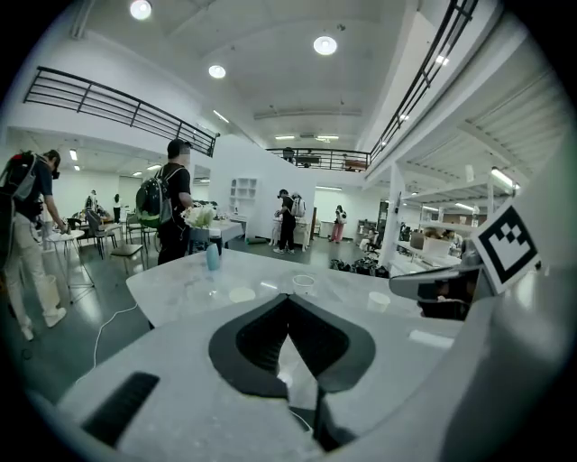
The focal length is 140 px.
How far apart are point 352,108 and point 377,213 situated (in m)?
4.783

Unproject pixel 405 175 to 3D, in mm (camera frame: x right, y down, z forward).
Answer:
(2766, -1237, 2547)

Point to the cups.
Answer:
(305,281)

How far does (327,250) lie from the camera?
3.952m

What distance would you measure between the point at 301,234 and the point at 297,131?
6302 mm

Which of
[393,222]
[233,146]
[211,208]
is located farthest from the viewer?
[233,146]

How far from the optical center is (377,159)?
10.419ft

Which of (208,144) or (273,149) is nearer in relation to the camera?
(208,144)

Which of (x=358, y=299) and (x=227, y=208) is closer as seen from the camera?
(x=358, y=299)

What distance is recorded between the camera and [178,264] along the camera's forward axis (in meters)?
0.552

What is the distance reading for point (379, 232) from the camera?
476.1 cm

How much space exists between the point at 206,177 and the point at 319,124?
234.69 inches

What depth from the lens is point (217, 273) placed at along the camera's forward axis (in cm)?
55.6

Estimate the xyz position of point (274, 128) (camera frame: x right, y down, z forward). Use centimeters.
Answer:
(-79.2, -548.1, 657.1)

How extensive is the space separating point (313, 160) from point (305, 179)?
77.10 inches

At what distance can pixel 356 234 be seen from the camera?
5402mm

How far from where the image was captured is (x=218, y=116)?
4.387 m

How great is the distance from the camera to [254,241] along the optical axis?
3736 millimetres
